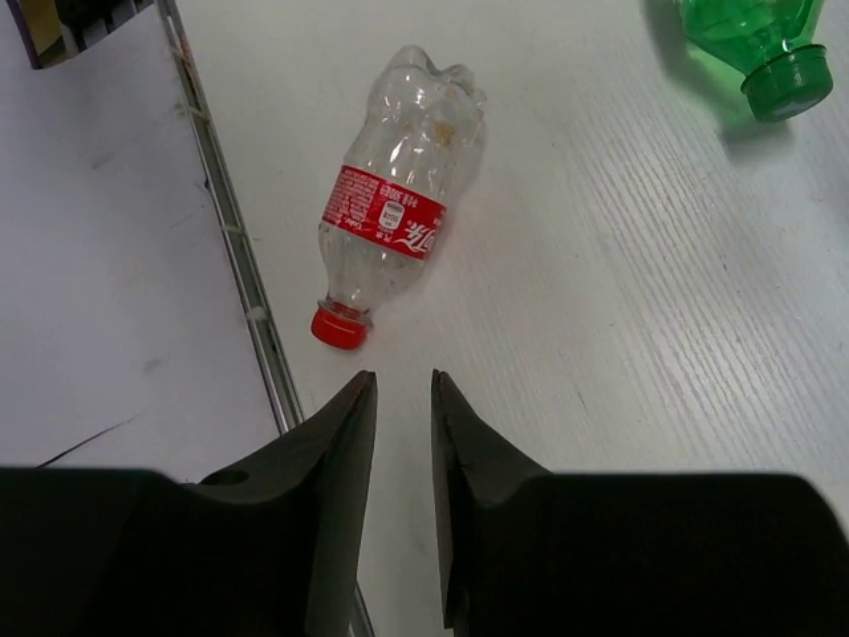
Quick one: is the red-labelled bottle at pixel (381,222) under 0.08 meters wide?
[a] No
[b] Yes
[b]
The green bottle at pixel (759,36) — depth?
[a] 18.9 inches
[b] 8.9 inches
[b]
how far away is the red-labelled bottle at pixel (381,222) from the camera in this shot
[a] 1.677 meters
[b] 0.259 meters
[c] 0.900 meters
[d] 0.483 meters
[b]
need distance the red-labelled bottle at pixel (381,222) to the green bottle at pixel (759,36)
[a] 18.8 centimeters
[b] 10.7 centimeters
[a]
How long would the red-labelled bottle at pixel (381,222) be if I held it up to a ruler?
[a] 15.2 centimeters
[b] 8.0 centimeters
[a]
